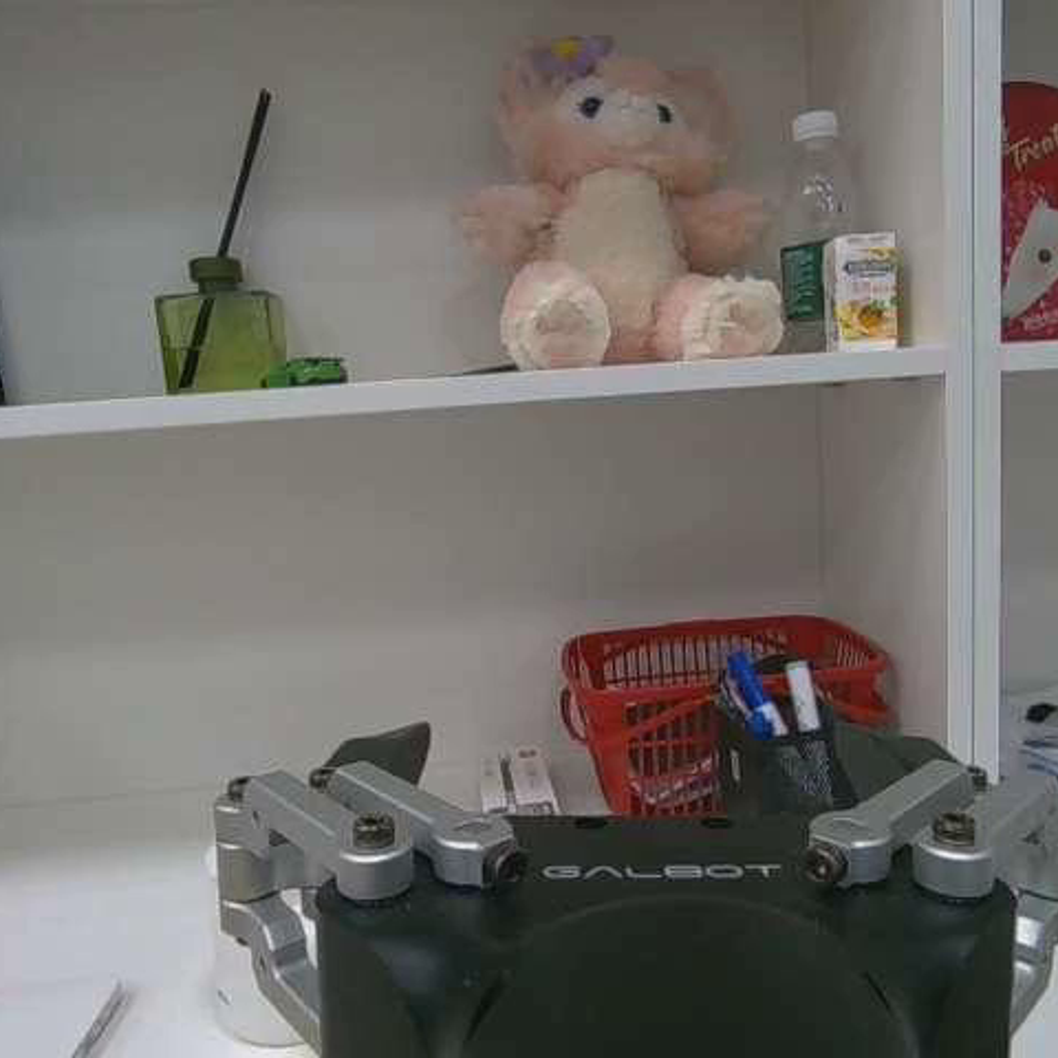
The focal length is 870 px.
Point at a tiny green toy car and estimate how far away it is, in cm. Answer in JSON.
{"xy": [314, 369], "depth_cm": 59.5}
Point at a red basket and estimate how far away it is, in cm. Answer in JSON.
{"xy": [638, 699], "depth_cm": 62.6}
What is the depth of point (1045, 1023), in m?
0.433
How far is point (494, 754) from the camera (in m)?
0.816
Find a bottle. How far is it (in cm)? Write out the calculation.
Position in the image: (818, 210)
Edges: (781, 231), (851, 231)
Size in the image = 851 − 781 = 70 px
True size ≈ 5.2 cm
Distance from the camera = focal length × true size / size in the image = 870 × 5.2 / 70 = 64.6 cm
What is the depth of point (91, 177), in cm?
70.9
